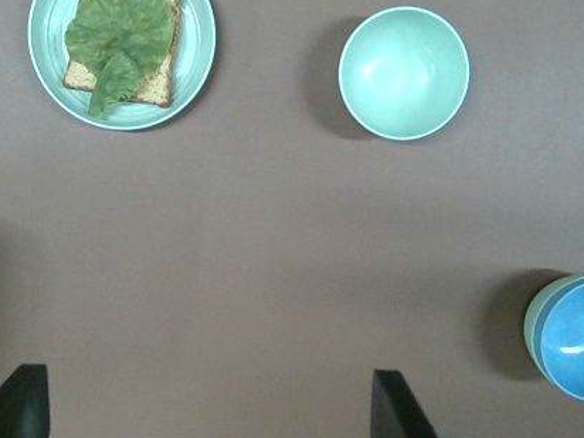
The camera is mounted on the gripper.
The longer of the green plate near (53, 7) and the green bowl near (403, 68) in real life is the green plate.
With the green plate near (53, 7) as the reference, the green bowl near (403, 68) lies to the right in the picture.
